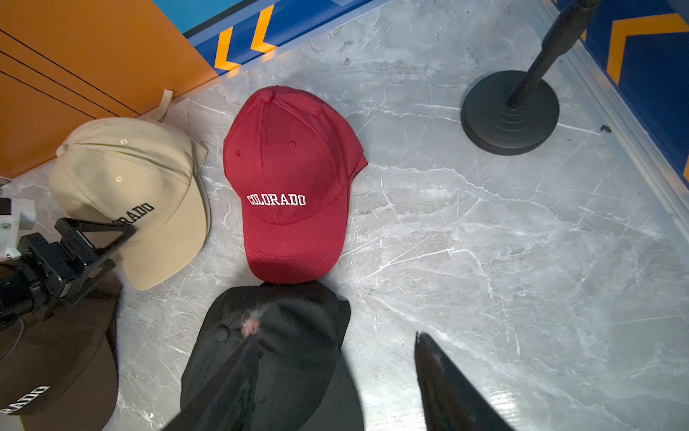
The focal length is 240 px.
the beige cap at column 123, row 175 depth along approach from the fingertips = 275 mm
the black round stand at column 506, row 130 depth along approach from the fingertips = 266 mm
the red cap at column 293, row 156 depth along approach from the fingertips = 219 mm
the plain black fabric baseball cap at column 305, row 391 depth along approach from the fingertips = 84 mm
required vertical TCP shift to the plain black fabric baseball cap at column 305, row 391, wrist frame = down: 182 mm
shift to point the gripper at the red cap at column 293, row 156 = left: 54 mm; up: 14 mm
